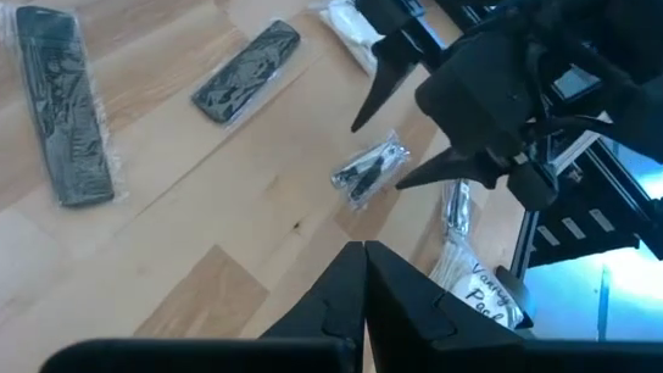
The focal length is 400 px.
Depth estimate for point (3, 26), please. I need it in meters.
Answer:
0.224 m
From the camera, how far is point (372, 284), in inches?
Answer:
3.4 in
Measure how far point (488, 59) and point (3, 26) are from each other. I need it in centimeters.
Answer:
26.9 cm
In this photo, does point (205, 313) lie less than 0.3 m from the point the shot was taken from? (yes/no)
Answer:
yes
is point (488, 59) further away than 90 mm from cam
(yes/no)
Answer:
yes
